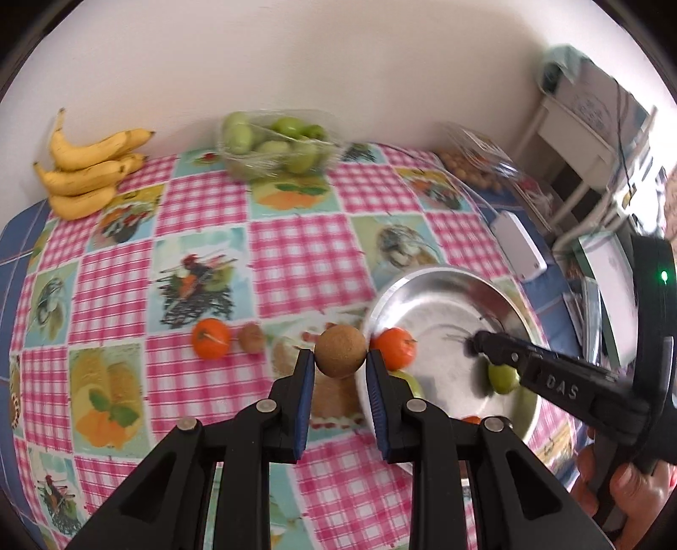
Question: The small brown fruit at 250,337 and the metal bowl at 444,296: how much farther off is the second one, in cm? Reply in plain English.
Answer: Close to 7.7 centimetres.

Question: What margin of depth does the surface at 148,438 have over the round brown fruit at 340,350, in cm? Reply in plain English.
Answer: Close to 4.3 centimetres.

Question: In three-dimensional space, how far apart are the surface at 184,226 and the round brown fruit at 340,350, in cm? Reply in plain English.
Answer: Straight line: 26.7 centimetres.

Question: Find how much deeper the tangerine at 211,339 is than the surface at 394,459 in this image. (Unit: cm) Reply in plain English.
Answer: About 12.9 centimetres further away.

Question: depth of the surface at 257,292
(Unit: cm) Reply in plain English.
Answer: 25.5 centimetres.

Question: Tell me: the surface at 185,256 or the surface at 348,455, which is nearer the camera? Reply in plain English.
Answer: That would be the surface at 348,455.

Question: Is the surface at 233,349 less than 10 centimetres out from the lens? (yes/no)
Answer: no

